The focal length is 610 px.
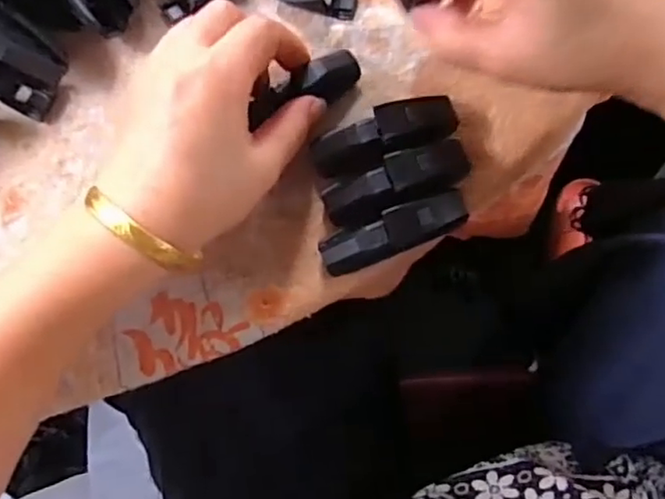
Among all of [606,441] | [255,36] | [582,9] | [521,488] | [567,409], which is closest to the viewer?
[582,9]

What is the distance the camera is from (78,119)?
322 millimetres

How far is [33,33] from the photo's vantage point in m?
0.304

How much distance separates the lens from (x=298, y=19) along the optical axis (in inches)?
12.73

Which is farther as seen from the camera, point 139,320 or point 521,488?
point 521,488

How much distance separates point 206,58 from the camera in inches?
9.92

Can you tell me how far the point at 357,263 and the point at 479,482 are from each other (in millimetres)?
162

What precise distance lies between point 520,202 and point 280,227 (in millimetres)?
171

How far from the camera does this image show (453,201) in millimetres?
298

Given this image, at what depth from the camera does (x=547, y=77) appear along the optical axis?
248 mm

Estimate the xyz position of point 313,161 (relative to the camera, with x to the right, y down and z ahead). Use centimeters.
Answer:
(-1.0, -4.4, 31.0)

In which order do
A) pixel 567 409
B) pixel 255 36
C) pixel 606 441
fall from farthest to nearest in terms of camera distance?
pixel 567 409 → pixel 606 441 → pixel 255 36

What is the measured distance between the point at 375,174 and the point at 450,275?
0.746 metres

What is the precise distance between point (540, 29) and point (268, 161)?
125 millimetres

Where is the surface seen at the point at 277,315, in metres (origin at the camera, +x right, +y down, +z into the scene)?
(-0.027, 0.032, 0.304)

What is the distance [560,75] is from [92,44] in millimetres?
234

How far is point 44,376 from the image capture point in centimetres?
27.6

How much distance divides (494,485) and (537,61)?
23.9 centimetres

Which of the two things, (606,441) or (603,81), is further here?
(606,441)

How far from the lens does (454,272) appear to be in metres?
1.006

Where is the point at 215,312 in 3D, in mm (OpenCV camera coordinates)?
(-57, 31, 306)

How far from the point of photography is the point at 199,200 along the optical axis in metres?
0.251

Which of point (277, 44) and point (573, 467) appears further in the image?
point (573, 467)
